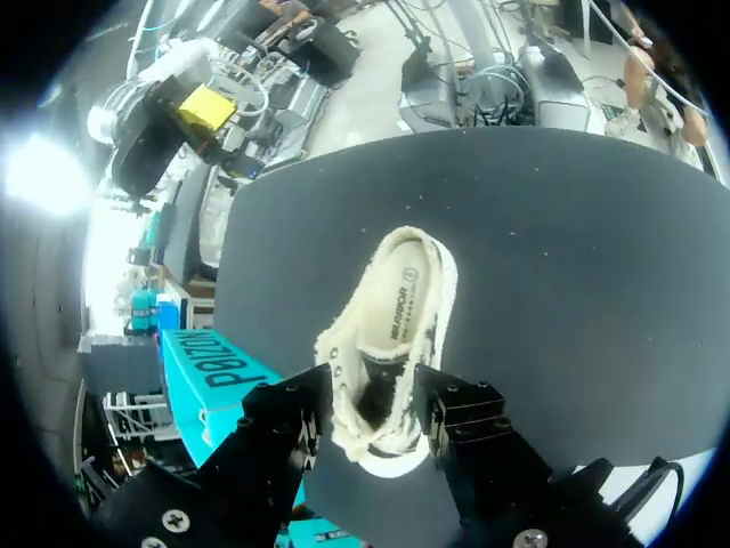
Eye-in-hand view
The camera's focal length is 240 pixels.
[INFO] the surface at (251, 403) distance to camera: 2.8 inches
[INFO] d(the surface at (234, 376), the shoe seen at (399, 291)): 11.7 inches
[INFO] depth diff the surface at (402, 152) - the shoe seen at (399, 291): 2.2 inches
[INFO] the surface at (338, 118) range from camera: 57.7 inches
[INFO] the surface at (562, 372) camera distance: 6.2 inches
[INFO] depth reading for the surface at (258, 252): 17.0 inches
[INFO] depth of the surface at (274, 206): 16.6 inches
[INFO] the surface at (234, 376) depth from viewpoint: 12.4 inches
